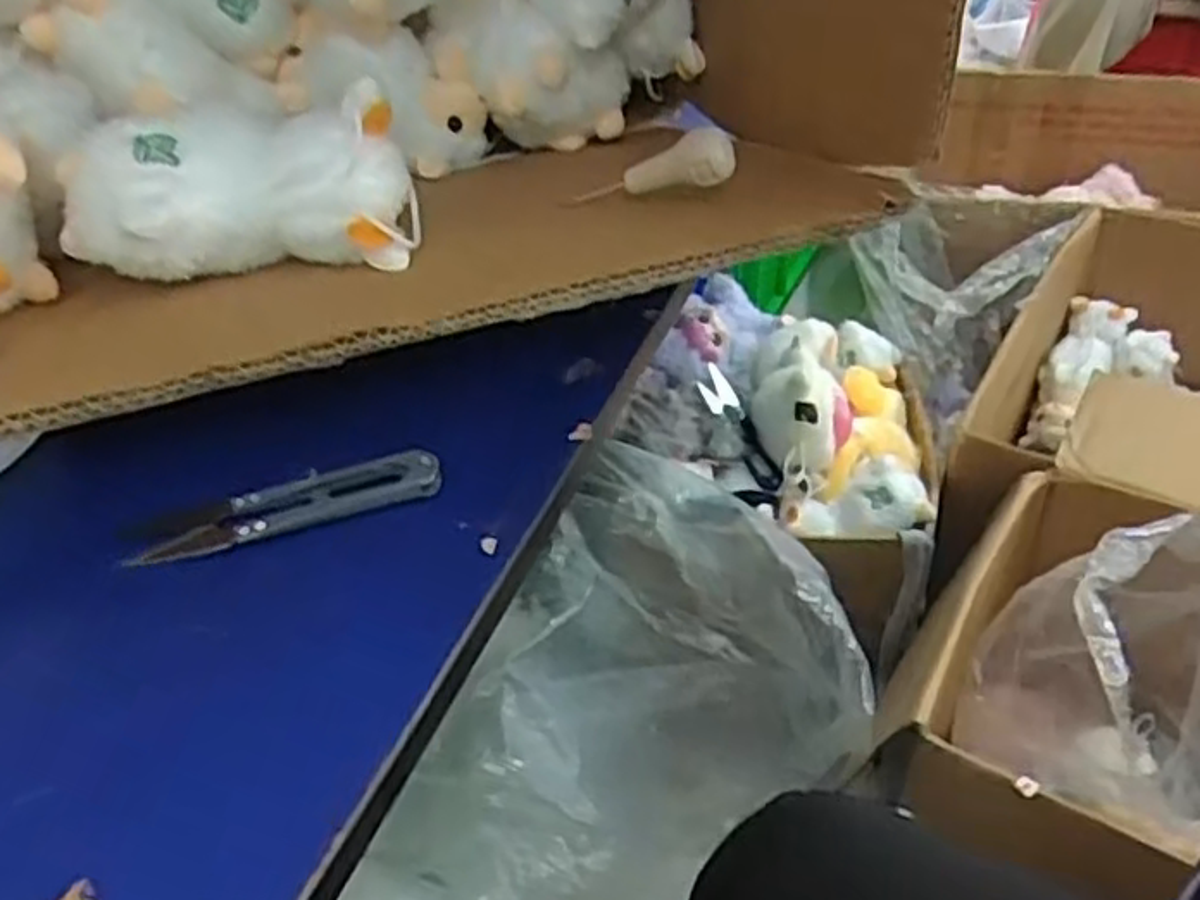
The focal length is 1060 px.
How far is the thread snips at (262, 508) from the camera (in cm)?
35.6
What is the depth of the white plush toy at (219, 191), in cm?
40.0
